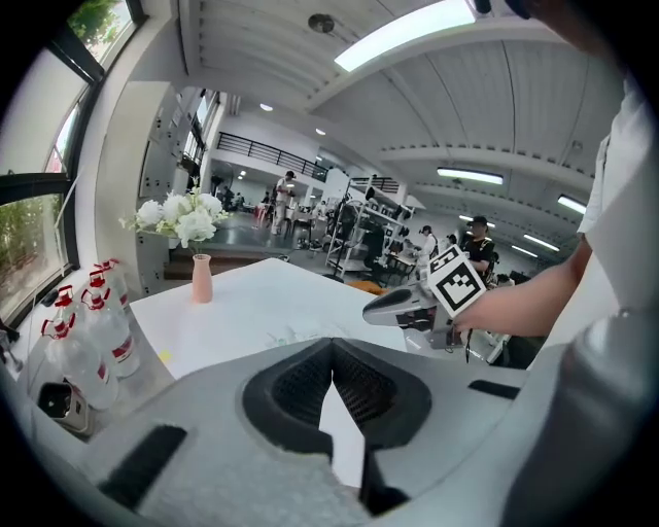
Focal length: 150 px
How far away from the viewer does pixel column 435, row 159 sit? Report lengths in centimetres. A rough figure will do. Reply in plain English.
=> The estimated depth of pixel column 435, row 159 from the camera is 228 cm.
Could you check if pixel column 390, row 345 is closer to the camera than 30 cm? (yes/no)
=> no
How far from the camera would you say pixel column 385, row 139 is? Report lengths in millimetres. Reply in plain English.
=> Pixel column 385, row 139 sits 2529 mm from the camera.
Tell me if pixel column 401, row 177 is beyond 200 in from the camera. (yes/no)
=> no
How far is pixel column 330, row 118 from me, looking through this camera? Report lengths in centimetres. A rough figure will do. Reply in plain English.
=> In camera coordinates, pixel column 330, row 118 has a depth of 226 cm.
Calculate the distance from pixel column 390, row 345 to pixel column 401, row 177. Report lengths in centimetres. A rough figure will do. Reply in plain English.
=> The estimated distance from pixel column 401, row 177 to pixel column 390, row 345 is 450 cm.
